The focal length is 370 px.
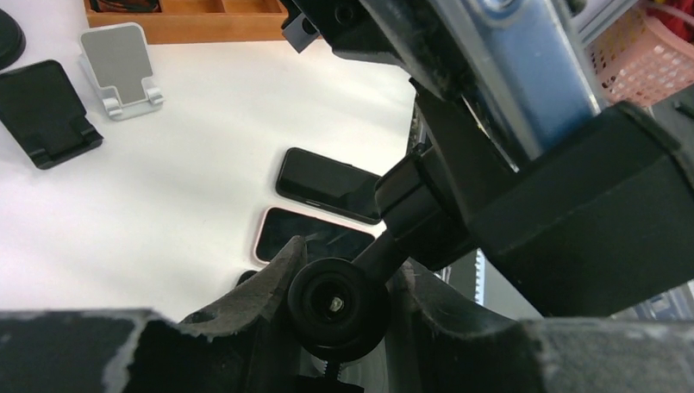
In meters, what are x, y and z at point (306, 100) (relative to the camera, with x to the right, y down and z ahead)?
(-0.061, -0.146, 0.564)

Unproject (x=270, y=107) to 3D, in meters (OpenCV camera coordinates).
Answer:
(-0.111, -0.129, 0.538)

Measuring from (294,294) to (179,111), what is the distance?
46.1 centimetres

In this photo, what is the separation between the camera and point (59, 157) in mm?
407

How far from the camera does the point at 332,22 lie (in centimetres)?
11.9

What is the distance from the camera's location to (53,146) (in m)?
0.400

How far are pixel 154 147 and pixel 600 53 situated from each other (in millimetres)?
904

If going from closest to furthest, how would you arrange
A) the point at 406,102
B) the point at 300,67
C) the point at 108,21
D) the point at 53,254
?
1. the point at 53,254
2. the point at 108,21
3. the point at 300,67
4. the point at 406,102

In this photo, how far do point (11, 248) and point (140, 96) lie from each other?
0.214 m

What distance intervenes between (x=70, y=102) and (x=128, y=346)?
46.0cm

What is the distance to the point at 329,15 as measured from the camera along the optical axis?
0.390ft

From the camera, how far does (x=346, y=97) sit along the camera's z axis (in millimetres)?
593

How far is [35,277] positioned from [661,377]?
0.471m

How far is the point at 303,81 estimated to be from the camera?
579 millimetres

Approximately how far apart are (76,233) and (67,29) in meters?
0.292

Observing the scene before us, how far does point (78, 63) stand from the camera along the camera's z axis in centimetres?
47.3

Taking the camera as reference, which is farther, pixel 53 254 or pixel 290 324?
pixel 53 254

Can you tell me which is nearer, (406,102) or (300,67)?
(300,67)

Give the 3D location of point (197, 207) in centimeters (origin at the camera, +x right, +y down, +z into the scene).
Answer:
(-17.7, 1.3, 44.1)

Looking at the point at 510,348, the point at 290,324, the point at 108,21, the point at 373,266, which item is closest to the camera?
the point at 510,348

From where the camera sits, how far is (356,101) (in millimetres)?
596

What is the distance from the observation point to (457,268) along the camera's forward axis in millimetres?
517

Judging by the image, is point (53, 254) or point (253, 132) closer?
point (53, 254)
